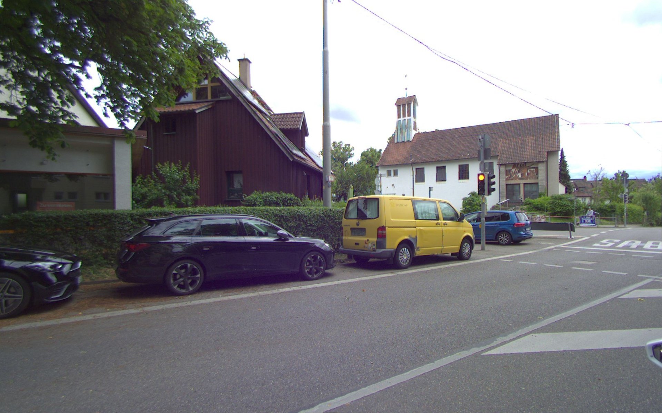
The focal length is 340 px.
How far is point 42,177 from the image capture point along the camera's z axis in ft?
49.3

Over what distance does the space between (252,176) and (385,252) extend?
372 inches

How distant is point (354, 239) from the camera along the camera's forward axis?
30.7 ft

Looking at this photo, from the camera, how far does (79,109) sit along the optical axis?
22.5m

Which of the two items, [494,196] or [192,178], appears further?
[494,196]

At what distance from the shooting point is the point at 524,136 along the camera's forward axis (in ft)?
153

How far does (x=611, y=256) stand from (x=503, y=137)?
41977mm

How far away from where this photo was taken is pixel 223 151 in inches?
652

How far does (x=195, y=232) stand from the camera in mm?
6248

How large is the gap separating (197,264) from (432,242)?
654 centimetres

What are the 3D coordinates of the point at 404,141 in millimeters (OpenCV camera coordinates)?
(12185, -11100, 57899)

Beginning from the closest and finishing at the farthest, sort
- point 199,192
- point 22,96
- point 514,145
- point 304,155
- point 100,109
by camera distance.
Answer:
point 22,96 < point 100,109 < point 199,192 < point 304,155 < point 514,145

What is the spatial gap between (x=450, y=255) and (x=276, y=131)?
9.35m

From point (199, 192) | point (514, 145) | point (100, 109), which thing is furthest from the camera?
point (514, 145)

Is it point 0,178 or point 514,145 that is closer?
point 0,178

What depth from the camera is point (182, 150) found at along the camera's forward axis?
15.5m

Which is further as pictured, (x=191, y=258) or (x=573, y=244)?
(x=573, y=244)

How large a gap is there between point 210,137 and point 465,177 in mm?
41509

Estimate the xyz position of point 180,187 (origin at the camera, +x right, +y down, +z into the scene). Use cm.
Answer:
(-648, -89, 1434)

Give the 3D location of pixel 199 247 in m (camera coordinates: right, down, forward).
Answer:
(-2.48, 0.70, 6.30)

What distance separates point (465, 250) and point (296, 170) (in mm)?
9021

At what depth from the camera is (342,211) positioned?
999 centimetres

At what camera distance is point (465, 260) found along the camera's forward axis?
33.8 feet
